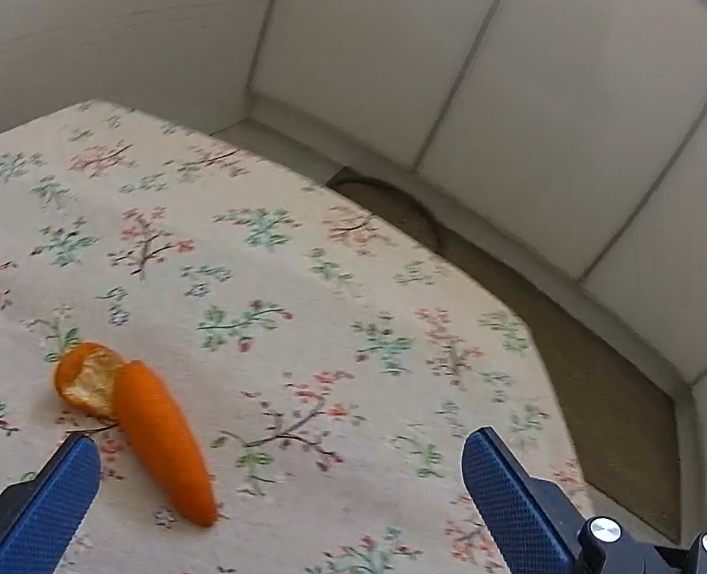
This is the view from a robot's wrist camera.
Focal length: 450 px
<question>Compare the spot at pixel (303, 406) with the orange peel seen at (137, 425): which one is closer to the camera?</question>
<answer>orange peel seen at (137, 425)</answer>
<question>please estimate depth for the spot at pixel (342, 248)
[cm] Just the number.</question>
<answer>31.1</answer>
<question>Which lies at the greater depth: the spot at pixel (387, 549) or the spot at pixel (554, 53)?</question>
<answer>spot at pixel (554, 53)</answer>
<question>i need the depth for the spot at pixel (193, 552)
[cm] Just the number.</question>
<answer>15.7</answer>
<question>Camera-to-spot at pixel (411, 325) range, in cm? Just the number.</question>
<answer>28.9</answer>
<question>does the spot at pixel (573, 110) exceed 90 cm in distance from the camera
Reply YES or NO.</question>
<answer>NO</answer>
